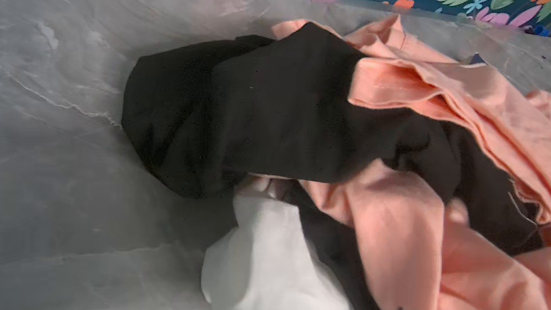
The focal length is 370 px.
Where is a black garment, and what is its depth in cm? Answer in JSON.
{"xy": [238, 108], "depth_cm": 18.8}
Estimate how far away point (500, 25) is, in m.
0.593
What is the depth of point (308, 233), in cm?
20.2
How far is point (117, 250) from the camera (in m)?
0.213
